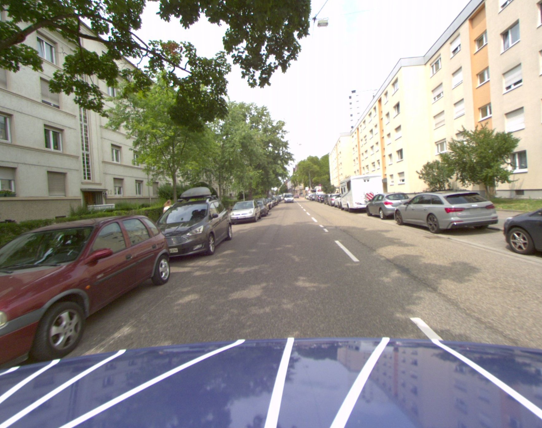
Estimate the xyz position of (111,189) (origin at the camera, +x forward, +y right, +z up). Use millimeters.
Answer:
(25510, -13670, 2143)

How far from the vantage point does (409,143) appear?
29.7 m

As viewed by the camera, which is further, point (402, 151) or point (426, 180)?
point (402, 151)

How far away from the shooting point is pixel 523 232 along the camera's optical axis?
5.66m

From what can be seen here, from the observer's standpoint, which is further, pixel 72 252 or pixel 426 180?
pixel 426 180

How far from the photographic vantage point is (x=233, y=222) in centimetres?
1789

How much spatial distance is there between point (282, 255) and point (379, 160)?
39.6 m

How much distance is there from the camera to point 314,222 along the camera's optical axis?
16.6 meters

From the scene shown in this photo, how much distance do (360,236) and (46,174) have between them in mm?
19849

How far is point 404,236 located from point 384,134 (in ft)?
113

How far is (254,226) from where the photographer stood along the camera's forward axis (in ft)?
53.9

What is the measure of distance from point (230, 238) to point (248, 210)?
7436 mm

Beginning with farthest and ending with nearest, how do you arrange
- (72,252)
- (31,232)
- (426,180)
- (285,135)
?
(285,135) > (426,180) > (31,232) > (72,252)

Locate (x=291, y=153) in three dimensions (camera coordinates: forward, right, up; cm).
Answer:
(5294, 424, 1166)

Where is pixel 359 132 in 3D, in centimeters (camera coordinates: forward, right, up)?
(5775, 1911, 1746)

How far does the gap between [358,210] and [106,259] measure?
66.0 ft

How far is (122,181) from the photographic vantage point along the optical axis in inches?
1075

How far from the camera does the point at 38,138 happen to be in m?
18.4

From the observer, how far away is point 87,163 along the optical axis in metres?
24.3

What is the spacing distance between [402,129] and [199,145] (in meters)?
24.3

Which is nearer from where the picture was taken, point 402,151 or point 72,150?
point 72,150

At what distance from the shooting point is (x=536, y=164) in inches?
617

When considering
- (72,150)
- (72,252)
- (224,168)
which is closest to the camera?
(72,252)
